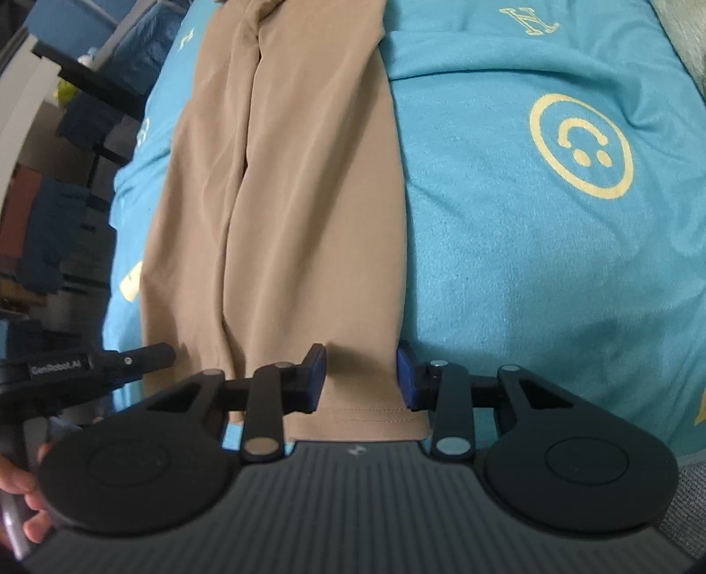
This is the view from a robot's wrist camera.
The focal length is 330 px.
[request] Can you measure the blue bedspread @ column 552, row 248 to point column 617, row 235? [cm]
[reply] 3.9 centimetres
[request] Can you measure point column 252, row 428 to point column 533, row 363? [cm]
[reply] 12.3 centimetres
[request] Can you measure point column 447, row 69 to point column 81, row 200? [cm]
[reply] 153.9 centimetres
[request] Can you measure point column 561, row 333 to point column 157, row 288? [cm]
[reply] 26.7 centimetres
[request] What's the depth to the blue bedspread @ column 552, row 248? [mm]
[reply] 137 millimetres
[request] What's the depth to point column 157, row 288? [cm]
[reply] 22.2 centimetres
